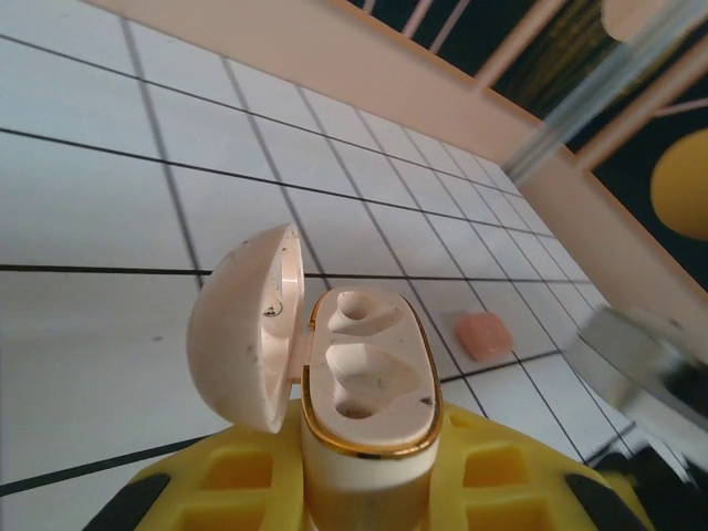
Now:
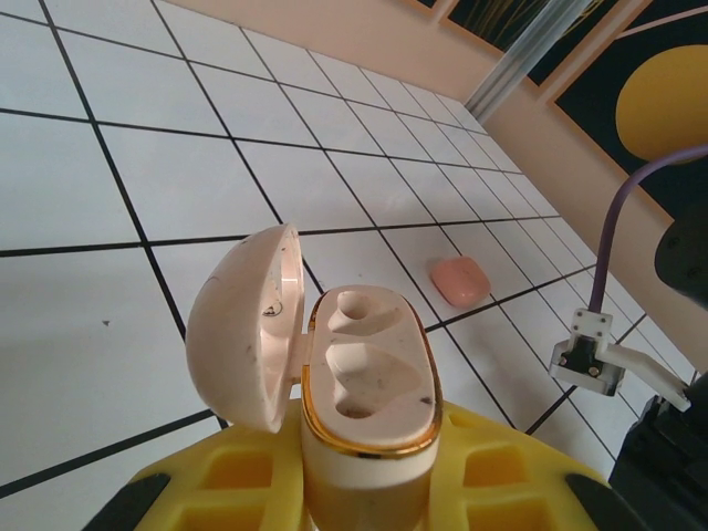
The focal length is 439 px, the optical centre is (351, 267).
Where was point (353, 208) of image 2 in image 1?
[386, 257]
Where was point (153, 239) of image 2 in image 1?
[204, 269]
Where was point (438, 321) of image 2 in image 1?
[459, 372]
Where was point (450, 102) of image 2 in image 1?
[488, 164]
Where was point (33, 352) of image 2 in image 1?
[93, 358]
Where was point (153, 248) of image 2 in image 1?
[202, 277]
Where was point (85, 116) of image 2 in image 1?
[157, 156]
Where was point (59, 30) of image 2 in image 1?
[146, 83]
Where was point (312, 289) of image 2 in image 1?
hidden
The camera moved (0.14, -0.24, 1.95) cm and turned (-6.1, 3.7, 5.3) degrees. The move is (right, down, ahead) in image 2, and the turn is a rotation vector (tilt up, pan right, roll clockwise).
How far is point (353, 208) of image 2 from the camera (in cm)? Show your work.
In image 1: (386, 257)
Lens distortion: small
Corrected for the turn = (386, 257) rotated by (6.1, -3.7, -5.3) degrees = (355, 208)
Parallax in x = 355 - 353 = 2 px, too small to triangulate
Depth ≈ 38.4 cm
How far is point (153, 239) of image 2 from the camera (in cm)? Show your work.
In image 1: (204, 269)
Lens distortion: small
Corrected for the turn = (204, 269) rotated by (6.1, -3.7, -5.3) degrees = (170, 237)
Parallax in x = 170 - 153 = 17 px
Pixels from centre = 170 - 351 = -181 px
Depth = (focal length · move right - pixels from centre · move ahead) / parallax = (439 · 0.14 - (-181) · 1.95) / 17 = (61.46 - (-352.95)) / 17 = 414.41 / 17 = 24.4 cm
